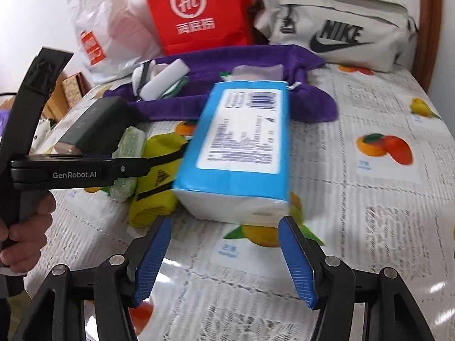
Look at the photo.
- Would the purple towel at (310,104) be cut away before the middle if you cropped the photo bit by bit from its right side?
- Yes
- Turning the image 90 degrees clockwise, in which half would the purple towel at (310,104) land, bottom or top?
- Bottom
